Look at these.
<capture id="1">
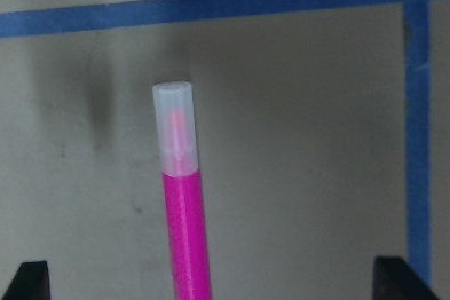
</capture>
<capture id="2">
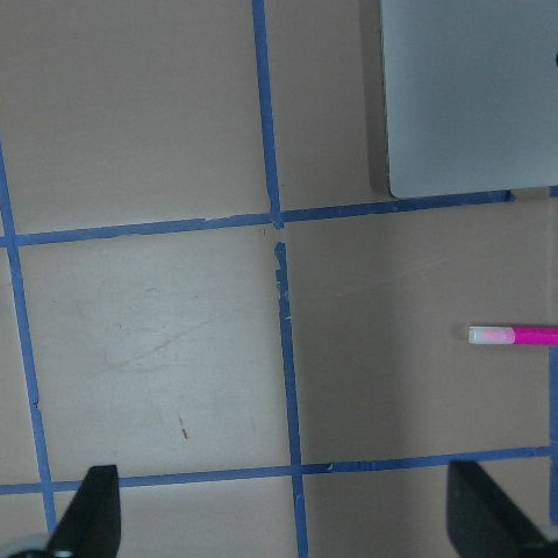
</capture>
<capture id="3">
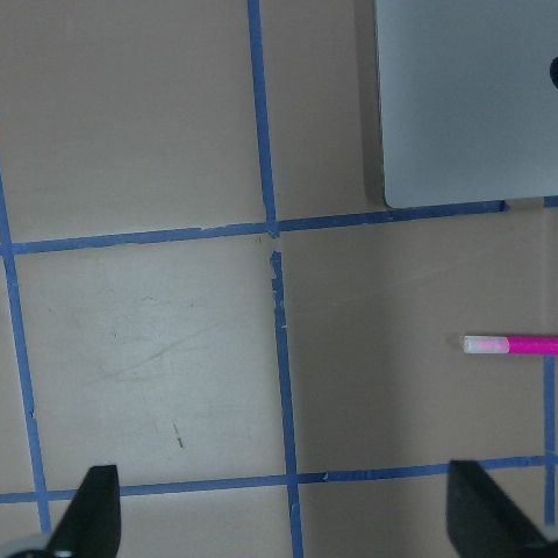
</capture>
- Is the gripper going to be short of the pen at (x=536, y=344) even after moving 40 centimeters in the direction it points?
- no
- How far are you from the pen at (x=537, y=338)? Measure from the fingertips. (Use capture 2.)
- 40.9 centimeters
